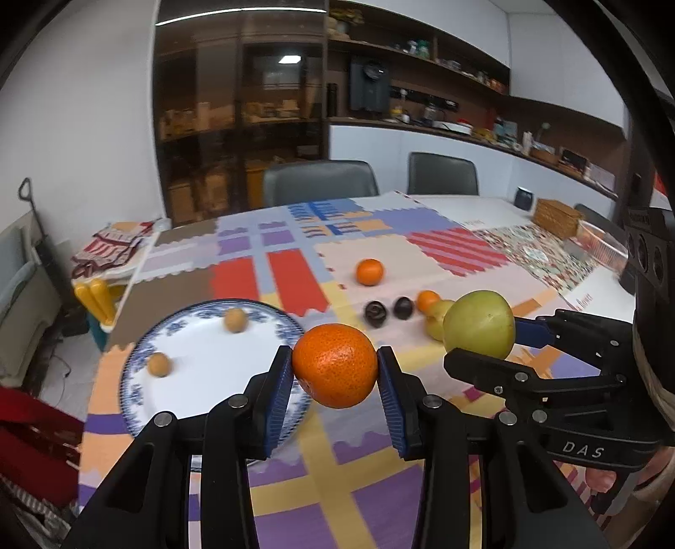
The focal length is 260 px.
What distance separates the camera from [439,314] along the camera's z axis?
26.1 cm

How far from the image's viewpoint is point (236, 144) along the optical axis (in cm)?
105.4

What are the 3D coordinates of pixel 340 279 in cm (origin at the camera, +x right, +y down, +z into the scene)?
(0.8, -1.2, 38.3)

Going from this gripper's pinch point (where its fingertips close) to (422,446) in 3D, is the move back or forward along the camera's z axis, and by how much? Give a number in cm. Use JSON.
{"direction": "back", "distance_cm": 6.8}

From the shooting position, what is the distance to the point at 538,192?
4.606ft

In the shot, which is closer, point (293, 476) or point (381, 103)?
point (293, 476)

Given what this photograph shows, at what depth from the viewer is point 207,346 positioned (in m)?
0.261

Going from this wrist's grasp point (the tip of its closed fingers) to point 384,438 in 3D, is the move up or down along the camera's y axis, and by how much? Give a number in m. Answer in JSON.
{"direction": "down", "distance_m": 0.093}

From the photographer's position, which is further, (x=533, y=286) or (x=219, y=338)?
(x=533, y=286)

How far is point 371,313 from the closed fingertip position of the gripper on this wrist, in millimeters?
166

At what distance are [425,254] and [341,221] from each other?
0.700 feet

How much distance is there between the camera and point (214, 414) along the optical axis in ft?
0.222

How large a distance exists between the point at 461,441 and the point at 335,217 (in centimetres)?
57.7

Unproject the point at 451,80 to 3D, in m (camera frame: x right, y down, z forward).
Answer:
(0.908, -1.610, 1.386)

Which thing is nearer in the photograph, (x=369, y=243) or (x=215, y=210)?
(x=369, y=243)

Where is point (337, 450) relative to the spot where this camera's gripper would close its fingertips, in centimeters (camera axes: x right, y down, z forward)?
(0.2, 9.8, 5.1)

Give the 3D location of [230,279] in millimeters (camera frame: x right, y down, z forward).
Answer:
(-160, -12, 378)

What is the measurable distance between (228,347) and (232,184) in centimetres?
118.2

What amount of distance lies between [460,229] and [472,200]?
37.4 cm

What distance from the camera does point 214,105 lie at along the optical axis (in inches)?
36.08

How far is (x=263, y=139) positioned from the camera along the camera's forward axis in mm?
1129

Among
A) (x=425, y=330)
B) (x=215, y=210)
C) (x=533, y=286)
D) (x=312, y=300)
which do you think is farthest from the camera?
(x=215, y=210)

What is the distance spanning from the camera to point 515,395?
0.312 feet

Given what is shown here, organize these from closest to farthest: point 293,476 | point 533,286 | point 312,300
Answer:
point 293,476 → point 312,300 → point 533,286

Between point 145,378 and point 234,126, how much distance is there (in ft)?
3.940

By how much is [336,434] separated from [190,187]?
4.326 feet

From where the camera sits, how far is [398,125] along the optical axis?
44.11 inches
